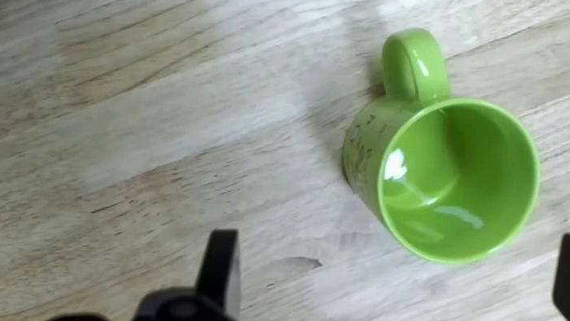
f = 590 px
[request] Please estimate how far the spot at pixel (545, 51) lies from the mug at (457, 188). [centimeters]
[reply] 10.7 cm
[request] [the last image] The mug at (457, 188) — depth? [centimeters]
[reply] 38.0 cm
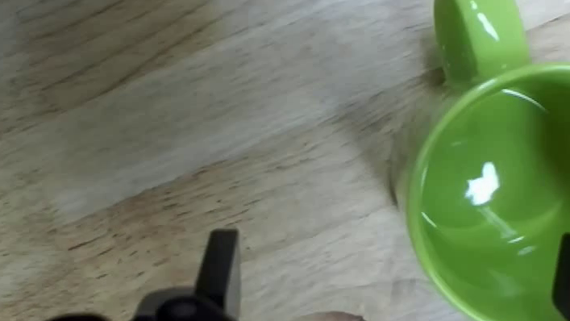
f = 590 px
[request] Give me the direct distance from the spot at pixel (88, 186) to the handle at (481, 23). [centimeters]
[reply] 20.0 cm
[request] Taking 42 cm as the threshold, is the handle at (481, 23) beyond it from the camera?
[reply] no
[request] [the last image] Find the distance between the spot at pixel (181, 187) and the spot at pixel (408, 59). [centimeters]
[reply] 12.4 cm
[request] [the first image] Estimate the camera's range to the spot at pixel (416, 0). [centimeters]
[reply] 37.4 cm
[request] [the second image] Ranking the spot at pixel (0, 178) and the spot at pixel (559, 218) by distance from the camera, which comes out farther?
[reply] the spot at pixel (0, 178)
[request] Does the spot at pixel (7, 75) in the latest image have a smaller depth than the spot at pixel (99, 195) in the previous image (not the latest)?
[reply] yes
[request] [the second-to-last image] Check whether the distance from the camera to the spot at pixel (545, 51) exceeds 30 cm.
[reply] yes
